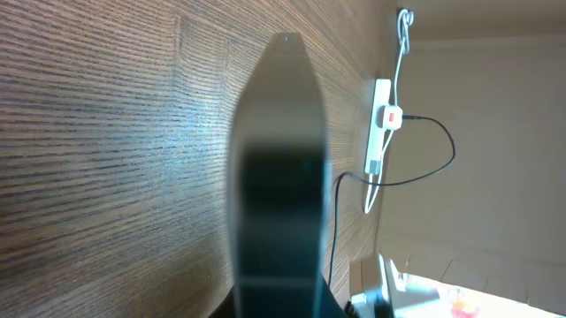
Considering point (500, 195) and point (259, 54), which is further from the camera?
point (500, 195)

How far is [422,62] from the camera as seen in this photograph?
0.901 m

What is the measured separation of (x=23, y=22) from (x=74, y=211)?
6.4cm

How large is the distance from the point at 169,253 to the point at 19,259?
65 mm

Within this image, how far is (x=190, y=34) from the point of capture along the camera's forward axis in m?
0.144

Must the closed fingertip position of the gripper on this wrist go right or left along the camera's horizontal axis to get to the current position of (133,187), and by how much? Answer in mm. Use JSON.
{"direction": "left", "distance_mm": 66}

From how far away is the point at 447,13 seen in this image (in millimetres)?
742

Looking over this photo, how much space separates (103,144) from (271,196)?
9.5 cm

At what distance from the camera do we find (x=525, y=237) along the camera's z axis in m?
0.784

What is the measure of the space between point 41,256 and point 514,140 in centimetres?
101.0

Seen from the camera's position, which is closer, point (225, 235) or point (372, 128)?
point (225, 235)

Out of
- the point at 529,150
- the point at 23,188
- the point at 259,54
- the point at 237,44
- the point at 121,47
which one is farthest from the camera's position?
the point at 529,150

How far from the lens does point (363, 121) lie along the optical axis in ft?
1.752

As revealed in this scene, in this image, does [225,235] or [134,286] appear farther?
[225,235]

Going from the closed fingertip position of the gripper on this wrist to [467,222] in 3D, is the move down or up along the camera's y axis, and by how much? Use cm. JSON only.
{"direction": "down", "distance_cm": 15.1}

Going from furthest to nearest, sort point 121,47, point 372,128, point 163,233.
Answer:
point 372,128
point 163,233
point 121,47

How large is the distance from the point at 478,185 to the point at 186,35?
93.4cm

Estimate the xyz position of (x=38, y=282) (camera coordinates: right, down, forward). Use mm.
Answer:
(-85, 42, 98)

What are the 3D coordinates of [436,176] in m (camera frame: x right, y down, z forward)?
(0.471, 0.050, 0.880)

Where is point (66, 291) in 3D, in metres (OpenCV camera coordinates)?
(-0.082, 0.050, 0.107)

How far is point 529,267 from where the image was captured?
784 millimetres

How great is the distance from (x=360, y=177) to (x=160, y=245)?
485 millimetres

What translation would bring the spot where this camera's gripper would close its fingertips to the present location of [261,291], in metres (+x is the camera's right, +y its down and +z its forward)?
(-0.003, -0.009, -0.041)

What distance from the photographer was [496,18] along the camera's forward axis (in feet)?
2.425

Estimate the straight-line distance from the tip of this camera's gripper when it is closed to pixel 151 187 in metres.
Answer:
0.076

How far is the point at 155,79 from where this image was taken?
12.9cm

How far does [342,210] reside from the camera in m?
0.483
